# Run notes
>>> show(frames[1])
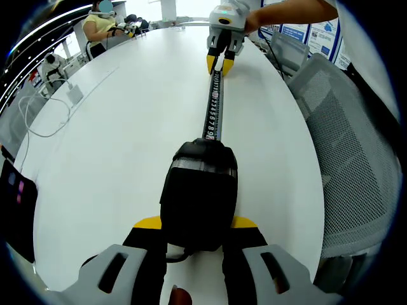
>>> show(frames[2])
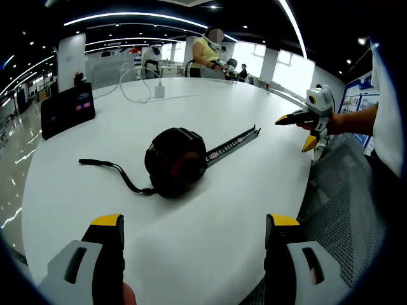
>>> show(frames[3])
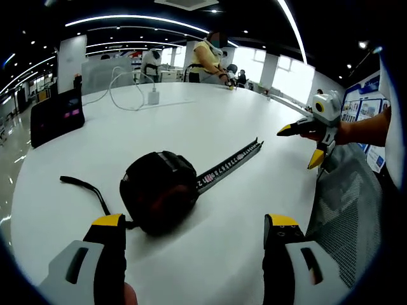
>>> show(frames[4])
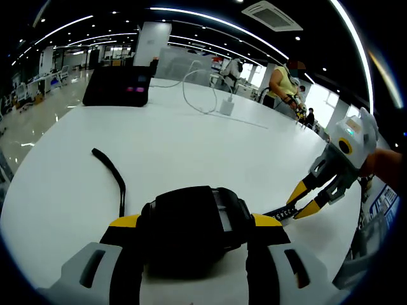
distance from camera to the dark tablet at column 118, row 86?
about 0.327 meters

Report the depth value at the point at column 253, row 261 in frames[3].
about 0.121 meters

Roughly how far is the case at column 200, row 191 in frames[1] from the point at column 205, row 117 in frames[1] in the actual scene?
about 0.160 meters

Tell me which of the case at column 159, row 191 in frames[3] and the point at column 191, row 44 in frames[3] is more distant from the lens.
the point at column 191, row 44 in frames[3]

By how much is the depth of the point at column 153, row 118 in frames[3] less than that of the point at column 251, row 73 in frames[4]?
4.923 meters

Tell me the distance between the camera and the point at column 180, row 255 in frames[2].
about 0.127 meters

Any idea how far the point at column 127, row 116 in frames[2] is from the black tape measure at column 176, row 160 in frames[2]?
about 0.334 meters

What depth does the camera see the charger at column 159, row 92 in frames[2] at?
about 0.518 meters

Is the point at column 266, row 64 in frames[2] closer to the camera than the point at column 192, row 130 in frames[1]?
no

